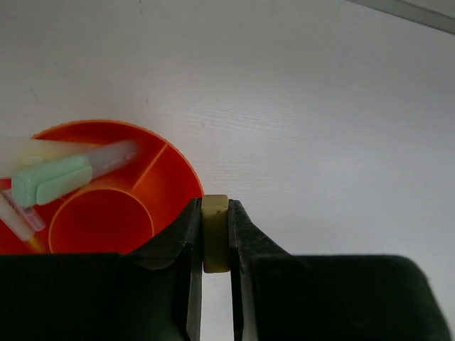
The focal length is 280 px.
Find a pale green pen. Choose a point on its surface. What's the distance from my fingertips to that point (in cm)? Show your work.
Where the fingertips would meet: pixel (218, 204), depth ≈ 14.9 cm
Pale green pen: pixel (37, 185), depth ≈ 15.6 cm
Forward = object depth − fingertip depth = 15.6 − 14.9 = 0.7 cm
Right of the fingertips ≈ -10.3 cm
Down from the fingertips ≈ -1.0 cm
Total distance = √(forward² + right² + down²) = √(0.7² + (-10.3)² + (-1.0)²) = 10.4 cm
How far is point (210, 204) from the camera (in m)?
0.131
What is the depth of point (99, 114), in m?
0.270
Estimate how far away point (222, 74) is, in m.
0.309
